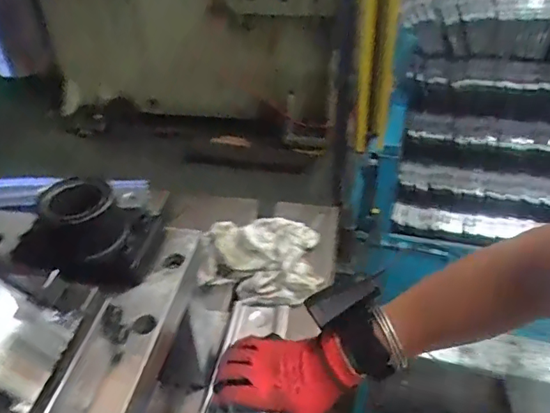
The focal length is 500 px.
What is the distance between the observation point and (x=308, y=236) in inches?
31.98

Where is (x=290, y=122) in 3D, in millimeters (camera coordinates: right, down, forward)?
(82, -450, 2687)

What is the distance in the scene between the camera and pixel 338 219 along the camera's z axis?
2.925 feet

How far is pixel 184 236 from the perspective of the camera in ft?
1.71

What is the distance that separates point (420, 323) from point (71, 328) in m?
0.28

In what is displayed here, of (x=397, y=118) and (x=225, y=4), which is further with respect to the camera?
(x=225, y=4)

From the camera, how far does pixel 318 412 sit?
483 millimetres

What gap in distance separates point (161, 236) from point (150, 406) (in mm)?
210

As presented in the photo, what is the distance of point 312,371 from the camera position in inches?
19.01

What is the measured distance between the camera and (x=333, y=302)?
1.609 ft

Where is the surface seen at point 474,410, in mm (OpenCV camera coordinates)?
(574, 586, 1439)

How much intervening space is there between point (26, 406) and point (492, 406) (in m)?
1.42

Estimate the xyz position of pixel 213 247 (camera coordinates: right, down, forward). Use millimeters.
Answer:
(-95, 62, 765)

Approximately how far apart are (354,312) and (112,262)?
0.769 ft

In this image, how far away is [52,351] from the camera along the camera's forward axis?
1.154ft

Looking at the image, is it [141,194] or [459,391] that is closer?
[141,194]

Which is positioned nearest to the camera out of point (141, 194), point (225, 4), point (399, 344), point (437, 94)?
point (399, 344)

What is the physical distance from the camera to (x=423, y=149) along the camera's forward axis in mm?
1095

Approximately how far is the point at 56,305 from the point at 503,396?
1414mm

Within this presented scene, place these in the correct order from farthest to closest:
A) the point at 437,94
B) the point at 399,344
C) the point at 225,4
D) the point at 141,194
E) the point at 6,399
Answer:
the point at 225,4 → the point at 437,94 → the point at 141,194 → the point at 399,344 → the point at 6,399

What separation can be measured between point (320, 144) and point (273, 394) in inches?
94.05

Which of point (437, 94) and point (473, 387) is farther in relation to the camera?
point (473, 387)

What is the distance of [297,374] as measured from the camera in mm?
486
